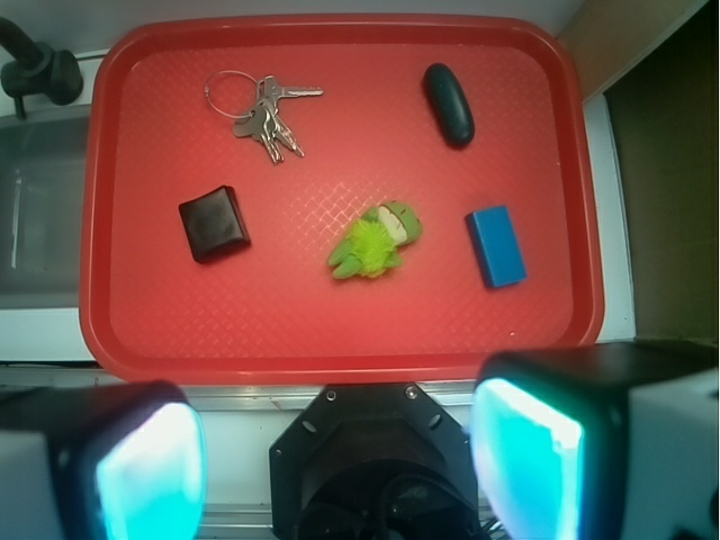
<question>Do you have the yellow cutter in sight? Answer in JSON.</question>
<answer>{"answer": false}</answer>
<question>Estimate the distance between the camera and the red plastic tray at pixel x=338, y=326. In cm, please. Answer in JSON.</question>
<answer>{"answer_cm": 28.6}</answer>
<question>Straight-line distance, the spot at x=329, y=55 to the spot at x=212, y=374 (cm)? Answer in JSON.</question>
<answer>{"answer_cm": 27.4}</answer>
<question>Could you check if the spot at x=136, y=360 is closer to the camera than 20 centimetres? Answer in JSON.</question>
<answer>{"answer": false}</answer>
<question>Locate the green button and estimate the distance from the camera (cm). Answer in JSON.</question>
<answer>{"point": null, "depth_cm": null}</answer>
